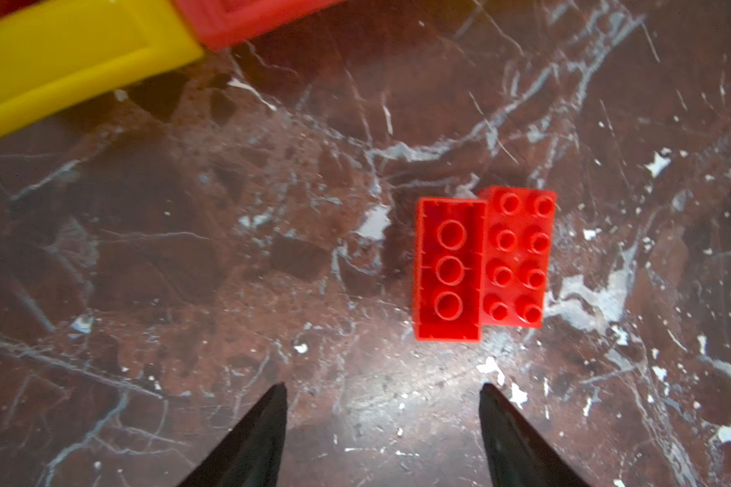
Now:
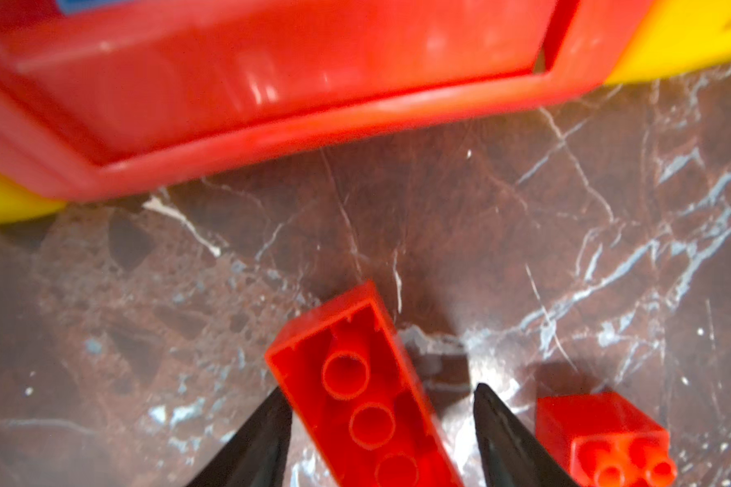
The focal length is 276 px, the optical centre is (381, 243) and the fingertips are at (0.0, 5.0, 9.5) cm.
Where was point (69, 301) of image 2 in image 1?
[189, 150]
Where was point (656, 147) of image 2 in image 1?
[543, 0]
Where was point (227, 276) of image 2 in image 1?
[280, 123]
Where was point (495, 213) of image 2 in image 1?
[443, 59]
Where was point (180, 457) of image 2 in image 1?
[260, 251]
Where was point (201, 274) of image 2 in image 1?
[265, 123]
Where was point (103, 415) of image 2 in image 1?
[211, 225]
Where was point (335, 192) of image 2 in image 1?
[341, 60]
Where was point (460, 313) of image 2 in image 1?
[430, 130]
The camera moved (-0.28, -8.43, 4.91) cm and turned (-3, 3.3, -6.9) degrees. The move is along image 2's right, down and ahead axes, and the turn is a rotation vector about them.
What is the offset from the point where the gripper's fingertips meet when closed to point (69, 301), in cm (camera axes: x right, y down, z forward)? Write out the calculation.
Match in image 1: (189, 150)
Lens distortion: small
Corrected for the turn = (189, 150) rotated by (3, -3.3, 6.9) degrees = (174, 104)
Parallax in y = 104 − 301 = -197 px
Pixels from centre = 104 − 243 = -139 px
Depth = (focal length × move down − pixels from centre × move ahead) / parallax = (276 × (-8.43) − (-139) × 4.91) / (-197) = (-2326.68 − (-682.49)) / (-197) = -1644.19 / (-197) = 8.3 cm
Right of the camera = (x − centre x) × depth / focal length = (69 − 381) × 8.3 / 276 = -9.4 cm
Down from the camera = (y − centre y) × depth / focal length = (301 − 243) × 8.3 / 276 = 1.7 cm
Offset = (right, down, depth) − fingertips = (-9.4, 1.7, 8.3) − (0.0, 5.0, 9.5) = (-9.4, -3.3, -1.2) cm
Is that point where the fingertips would close? no
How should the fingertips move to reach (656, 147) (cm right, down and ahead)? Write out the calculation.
Match in image 1: (543, 0)
Lens distortion: small, but non-square pixels can throw off triangulation
Depth ≈ 9.3 cm
Right of the camera ≈ 9.3 cm
Down from the camera ≈ -3.0 cm
Offset = (right, down, depth) − fingertips = (9.3, -3.0, 9.3) − (0.0, 5.0, 9.5) = (9.3, -8.0, -0.2) cm
Is that point where the fingertips would close? no
